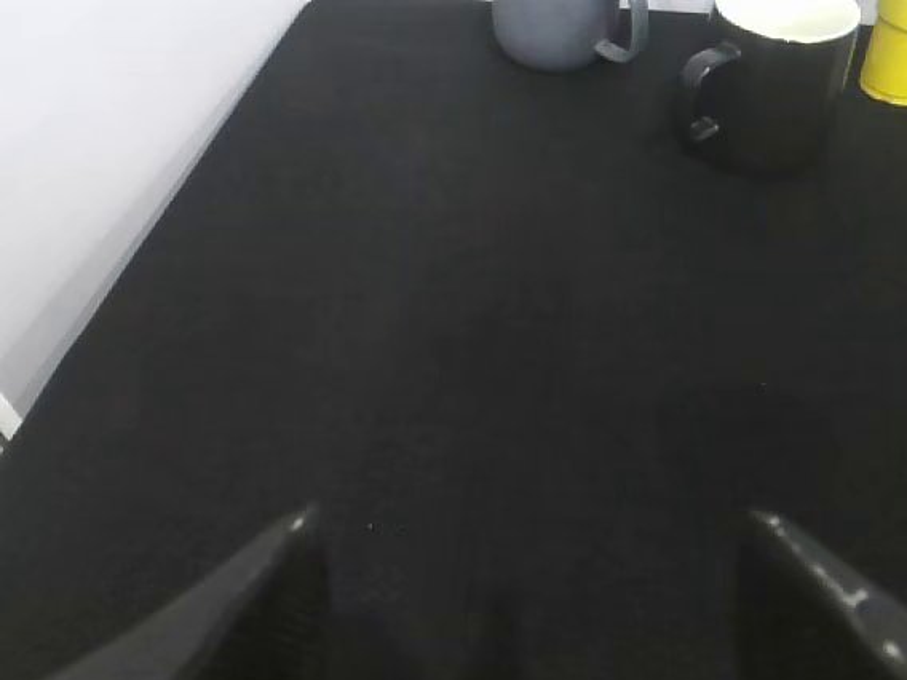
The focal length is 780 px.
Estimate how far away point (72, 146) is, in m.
0.428
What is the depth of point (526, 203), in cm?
45.5
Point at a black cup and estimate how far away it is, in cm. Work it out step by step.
Position in the image: (773, 85)
Opposite edges: (686, 63), (839, 94)
Size in the image = √((839 − 686)² + (94 − 63)²) = 156 px
Real size ≈ 9.4 cm
Depth = focal length × real size / size in the image = 780 × 9.4 / 156 = 47.0 cm
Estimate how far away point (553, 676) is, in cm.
27.6
